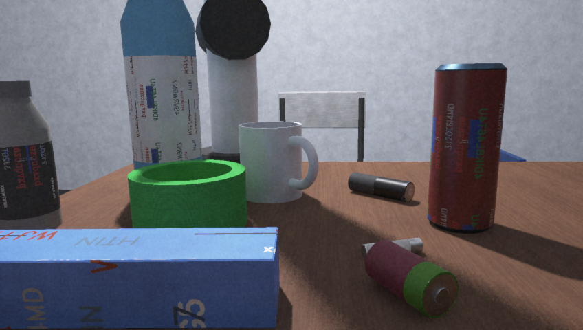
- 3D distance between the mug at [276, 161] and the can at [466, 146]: 7 inches
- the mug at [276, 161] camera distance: 16 inches
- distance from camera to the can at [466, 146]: 13 inches
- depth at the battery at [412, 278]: 9 inches
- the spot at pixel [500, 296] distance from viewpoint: 9 inches
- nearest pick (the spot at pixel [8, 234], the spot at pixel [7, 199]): The spot at pixel [8, 234]
